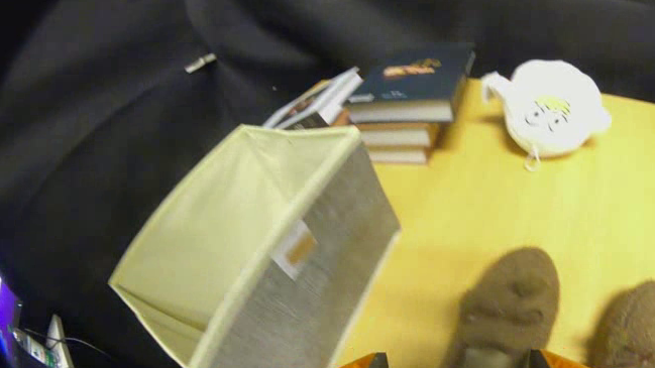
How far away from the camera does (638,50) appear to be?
0.44m

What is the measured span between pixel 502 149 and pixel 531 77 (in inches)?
5.63

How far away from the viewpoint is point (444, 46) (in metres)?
0.59

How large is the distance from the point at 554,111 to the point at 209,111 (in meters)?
1.05

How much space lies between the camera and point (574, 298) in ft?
0.78

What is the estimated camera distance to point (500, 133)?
491mm

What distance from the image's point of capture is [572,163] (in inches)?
14.83

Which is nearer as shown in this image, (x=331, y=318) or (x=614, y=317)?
(x=614, y=317)

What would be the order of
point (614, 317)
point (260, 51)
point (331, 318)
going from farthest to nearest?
point (260, 51) → point (331, 318) → point (614, 317)

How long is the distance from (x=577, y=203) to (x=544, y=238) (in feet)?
0.27

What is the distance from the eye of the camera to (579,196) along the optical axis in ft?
1.08

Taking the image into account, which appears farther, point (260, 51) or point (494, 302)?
point (260, 51)

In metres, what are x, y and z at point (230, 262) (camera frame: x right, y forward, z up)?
(-0.139, 0.431, -0.113)

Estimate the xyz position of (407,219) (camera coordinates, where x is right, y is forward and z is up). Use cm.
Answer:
(10.3, 41.8, -5.2)

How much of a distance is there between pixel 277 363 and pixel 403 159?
0.38 meters

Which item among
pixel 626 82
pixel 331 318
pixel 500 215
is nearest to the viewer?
pixel 331 318

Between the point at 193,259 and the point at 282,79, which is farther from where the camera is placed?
the point at 282,79

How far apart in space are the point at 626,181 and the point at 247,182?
51.5cm

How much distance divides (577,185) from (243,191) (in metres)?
0.45

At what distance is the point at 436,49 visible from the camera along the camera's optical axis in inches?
23.10

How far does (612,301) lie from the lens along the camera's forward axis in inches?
8.37

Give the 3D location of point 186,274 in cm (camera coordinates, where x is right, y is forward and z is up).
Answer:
(-19.2, 38.7, -11.8)

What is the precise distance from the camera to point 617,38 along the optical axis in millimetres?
458
